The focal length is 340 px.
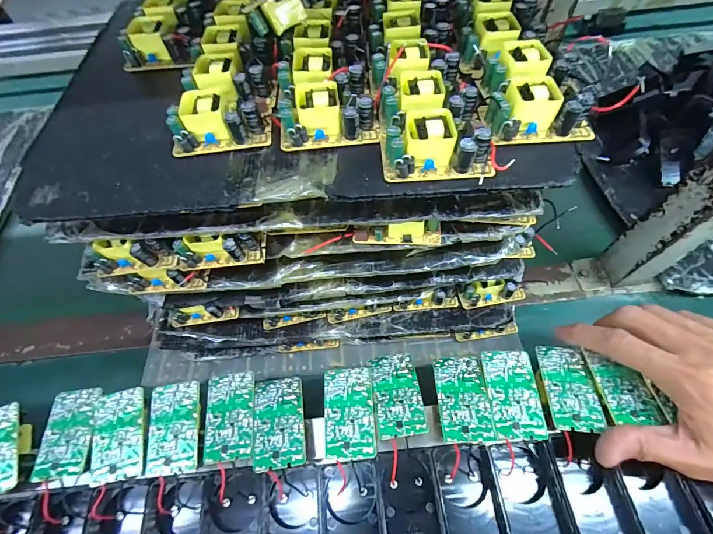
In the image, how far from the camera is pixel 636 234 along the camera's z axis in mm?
343

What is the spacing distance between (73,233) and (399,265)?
23.8cm

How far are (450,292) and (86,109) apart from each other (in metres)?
0.338

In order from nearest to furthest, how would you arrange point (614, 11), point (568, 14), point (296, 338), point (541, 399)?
point (541, 399) < point (296, 338) < point (568, 14) < point (614, 11)

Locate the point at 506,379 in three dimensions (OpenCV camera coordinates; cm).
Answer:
(11.6, 8.7, 26.7)

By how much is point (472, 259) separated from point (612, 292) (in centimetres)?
22.5

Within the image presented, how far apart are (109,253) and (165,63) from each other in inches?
6.39

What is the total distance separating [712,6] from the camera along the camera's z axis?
1.941 ft

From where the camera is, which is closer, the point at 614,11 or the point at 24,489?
the point at 24,489

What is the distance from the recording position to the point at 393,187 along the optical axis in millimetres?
203

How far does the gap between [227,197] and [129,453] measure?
0.695 ft

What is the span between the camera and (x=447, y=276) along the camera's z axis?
29.7cm

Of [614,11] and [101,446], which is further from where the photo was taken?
[614,11]

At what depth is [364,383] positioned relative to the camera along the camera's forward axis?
273 millimetres

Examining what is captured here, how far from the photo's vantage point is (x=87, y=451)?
264 millimetres

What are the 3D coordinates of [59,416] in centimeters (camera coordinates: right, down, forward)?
(-23.9, 12.0, 27.7)

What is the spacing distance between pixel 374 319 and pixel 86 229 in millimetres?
245

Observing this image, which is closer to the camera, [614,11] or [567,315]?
[567,315]

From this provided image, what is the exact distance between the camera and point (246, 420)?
0.267 meters

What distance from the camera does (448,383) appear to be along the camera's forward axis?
271 millimetres

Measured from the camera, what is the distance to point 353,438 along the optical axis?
254 mm

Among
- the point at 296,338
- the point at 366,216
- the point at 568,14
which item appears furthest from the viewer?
the point at 568,14

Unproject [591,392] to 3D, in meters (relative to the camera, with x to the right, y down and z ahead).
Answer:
(0.177, 0.094, 0.259)
